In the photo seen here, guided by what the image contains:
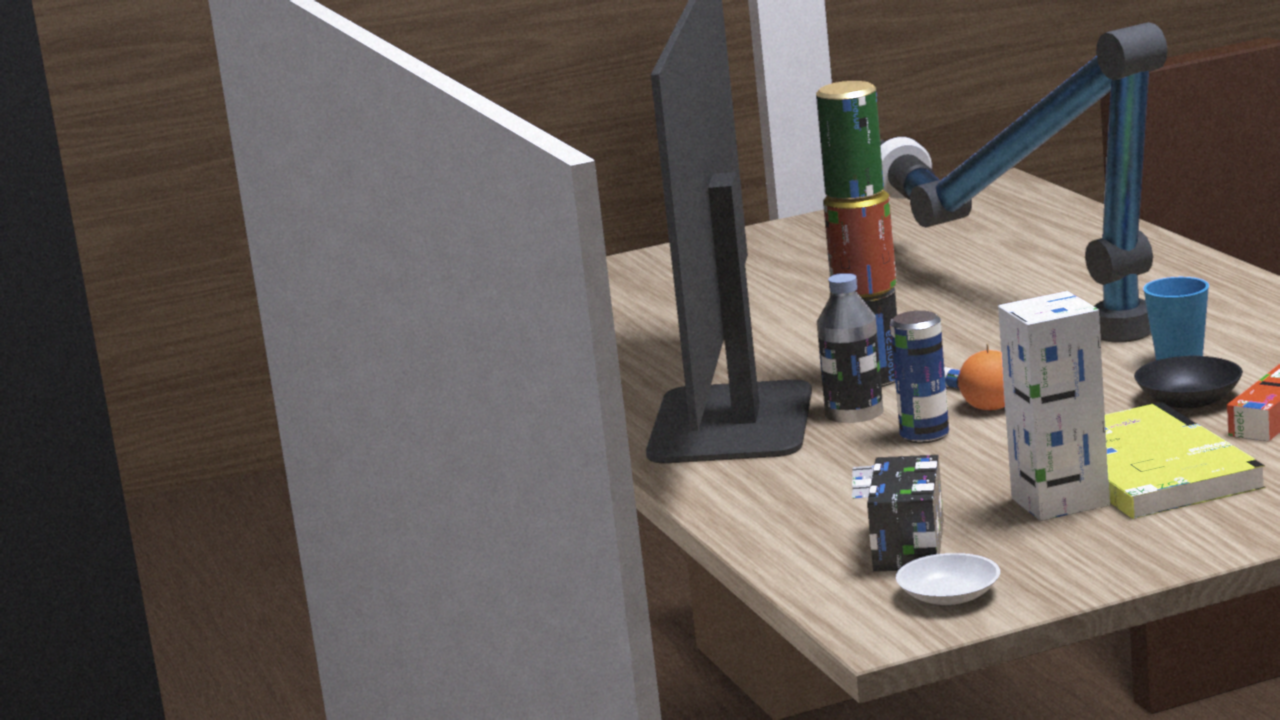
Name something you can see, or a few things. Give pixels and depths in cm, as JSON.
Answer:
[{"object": "bowl", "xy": [1188, 380], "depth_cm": 288.7}, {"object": "book", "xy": [1171, 462], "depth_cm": 263.0}]

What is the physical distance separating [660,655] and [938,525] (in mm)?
2071

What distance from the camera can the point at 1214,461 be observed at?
262.0cm

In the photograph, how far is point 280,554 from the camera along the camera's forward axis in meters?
5.191

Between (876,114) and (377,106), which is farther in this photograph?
(876,114)

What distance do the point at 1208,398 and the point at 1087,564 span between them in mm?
400

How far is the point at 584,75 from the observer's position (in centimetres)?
560.9

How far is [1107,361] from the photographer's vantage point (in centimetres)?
299.8

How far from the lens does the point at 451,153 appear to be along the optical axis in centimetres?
240.6

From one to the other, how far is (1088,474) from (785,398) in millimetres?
475

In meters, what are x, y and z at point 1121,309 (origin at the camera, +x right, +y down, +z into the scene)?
(0.553, -0.058, 3.050)

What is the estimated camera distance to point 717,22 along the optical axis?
3020 millimetres

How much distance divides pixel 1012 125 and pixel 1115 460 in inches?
23.60

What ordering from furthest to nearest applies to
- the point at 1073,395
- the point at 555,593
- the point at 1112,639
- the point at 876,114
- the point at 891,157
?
the point at 1112,639, the point at 891,157, the point at 876,114, the point at 1073,395, the point at 555,593

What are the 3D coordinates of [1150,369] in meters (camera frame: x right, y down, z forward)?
(0.555, 0.010, 2.886)

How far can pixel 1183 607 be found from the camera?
95.48 inches

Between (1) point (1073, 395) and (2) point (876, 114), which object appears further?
(2) point (876, 114)

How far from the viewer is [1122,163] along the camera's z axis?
2.975 m
